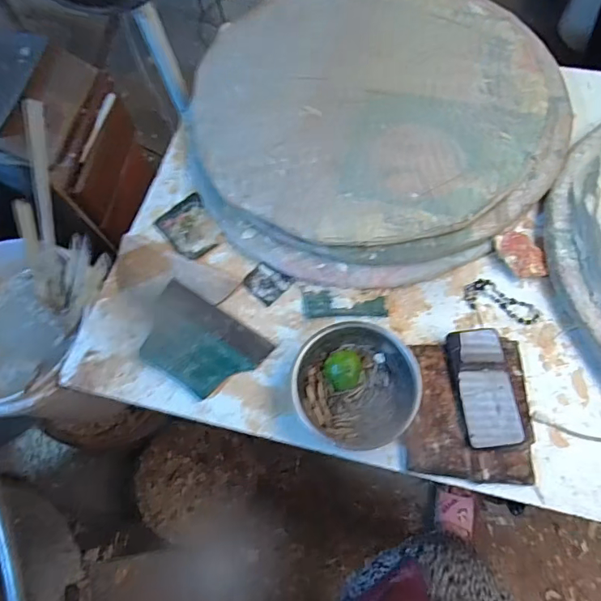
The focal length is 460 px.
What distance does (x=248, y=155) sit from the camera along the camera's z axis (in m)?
0.76

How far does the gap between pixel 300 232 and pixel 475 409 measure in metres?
0.36

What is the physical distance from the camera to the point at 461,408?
63.0 centimetres

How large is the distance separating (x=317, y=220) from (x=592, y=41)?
1667mm

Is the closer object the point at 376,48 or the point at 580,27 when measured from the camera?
the point at 376,48

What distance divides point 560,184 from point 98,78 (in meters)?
1.15

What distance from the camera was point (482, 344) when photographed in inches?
25.70

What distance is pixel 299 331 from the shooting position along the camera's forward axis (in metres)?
0.71

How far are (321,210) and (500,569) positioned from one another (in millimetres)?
1026

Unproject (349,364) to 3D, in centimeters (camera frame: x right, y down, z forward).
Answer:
(6.8, 8.8, 64.2)

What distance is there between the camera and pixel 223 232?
2.549 feet

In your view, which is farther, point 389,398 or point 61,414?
point 61,414

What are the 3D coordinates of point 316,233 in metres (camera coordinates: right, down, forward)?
(0.025, -0.103, 0.711)

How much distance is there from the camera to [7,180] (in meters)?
1.08

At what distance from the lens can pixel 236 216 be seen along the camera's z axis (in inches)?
30.46

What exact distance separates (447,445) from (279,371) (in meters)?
0.25

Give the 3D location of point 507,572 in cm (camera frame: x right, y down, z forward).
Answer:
(51.3, 67.3, 114.3)

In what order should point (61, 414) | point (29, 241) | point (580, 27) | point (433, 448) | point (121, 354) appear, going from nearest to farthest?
1. point (433, 448)
2. point (121, 354)
3. point (29, 241)
4. point (61, 414)
5. point (580, 27)

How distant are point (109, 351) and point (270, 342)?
9.64 inches

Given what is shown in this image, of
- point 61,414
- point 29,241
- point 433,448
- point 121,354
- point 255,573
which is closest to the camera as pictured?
point 433,448

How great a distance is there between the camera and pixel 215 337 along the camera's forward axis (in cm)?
70.0

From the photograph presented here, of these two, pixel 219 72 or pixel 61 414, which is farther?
pixel 61 414

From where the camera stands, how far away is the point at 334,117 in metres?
0.77
